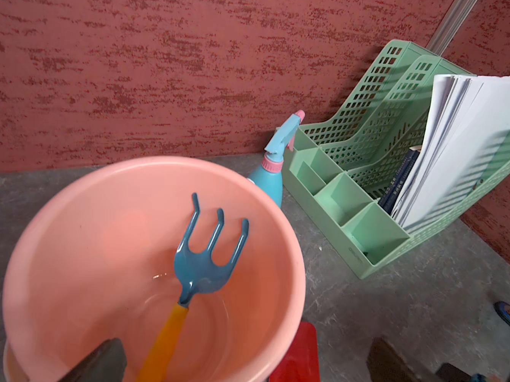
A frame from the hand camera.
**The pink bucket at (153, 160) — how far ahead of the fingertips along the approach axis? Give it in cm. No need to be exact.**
19 centimetres.

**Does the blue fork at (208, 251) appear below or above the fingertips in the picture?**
Above.

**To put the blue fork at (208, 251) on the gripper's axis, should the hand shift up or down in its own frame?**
Down.

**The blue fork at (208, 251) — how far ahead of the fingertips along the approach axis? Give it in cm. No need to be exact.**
18 centimetres.

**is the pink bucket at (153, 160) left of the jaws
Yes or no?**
Yes.

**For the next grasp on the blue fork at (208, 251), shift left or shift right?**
Left.

